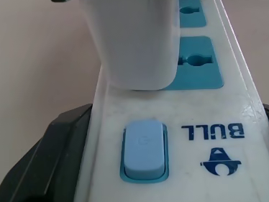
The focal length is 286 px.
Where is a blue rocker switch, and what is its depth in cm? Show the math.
Location: (144, 149)
Opposite edges: (144, 120), (144, 180)
Size in the image = 180 - 120 = 60 px
True size ≈ 1.7 cm
Distance = focal length · true size / size in the image = 286 · 1.7 / 60 = 8.1 cm
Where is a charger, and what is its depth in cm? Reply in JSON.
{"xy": [125, 6], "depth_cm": 6.3}
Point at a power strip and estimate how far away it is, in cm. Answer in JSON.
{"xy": [185, 157], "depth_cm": 7.8}
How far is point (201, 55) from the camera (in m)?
0.110
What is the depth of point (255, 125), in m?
0.084
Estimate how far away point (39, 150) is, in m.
0.072
